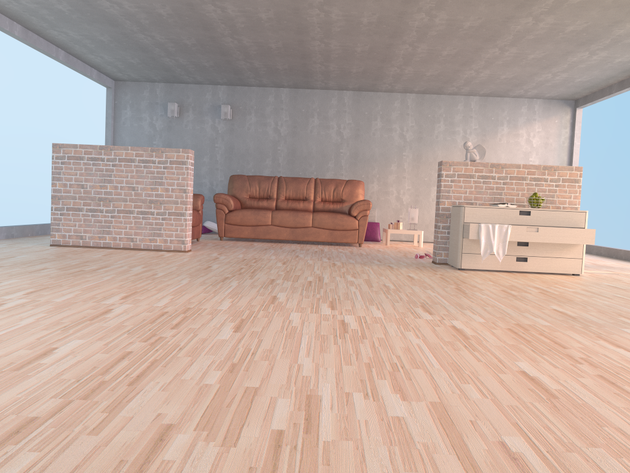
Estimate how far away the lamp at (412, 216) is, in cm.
829.8
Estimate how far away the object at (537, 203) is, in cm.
529.9
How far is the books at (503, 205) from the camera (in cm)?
524.5
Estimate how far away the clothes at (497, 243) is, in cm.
489.6
